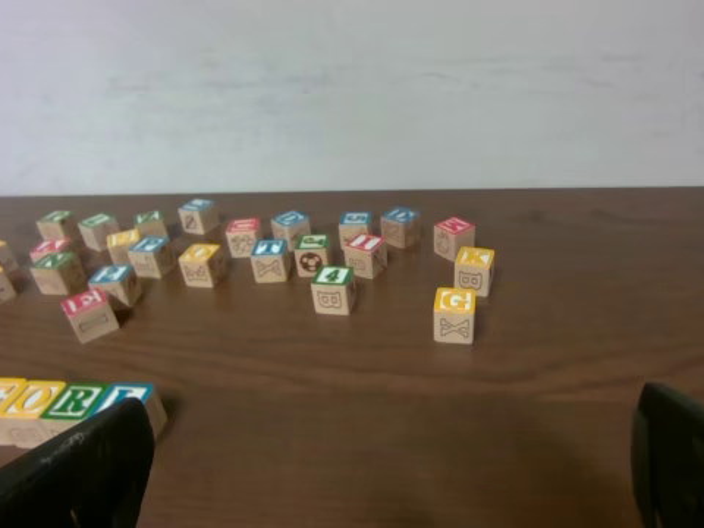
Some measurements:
- I'd like to know the distance between pixel (616, 408) and pixel (27, 244).
A: 9.3 in B: 15.2 in C: 24.7 in
- C
- Can you tell how far pixel (319, 338) is from the camera?
A: 15.0 in B: 30.7 in
- A
- Compare pixel (622, 343) with pixel (27, 244): which one is closer to the camera?
A: pixel (622, 343) B: pixel (27, 244)
- A
- What is the distance between the camera and pixel (35, 335)?
A: 16.6 in B: 11.6 in C: 8.2 in D: 5.8 in
- A
- Tell me if pixel (616, 408) is nearer to the camera than 8.1 in.
A: No B: Yes
- A
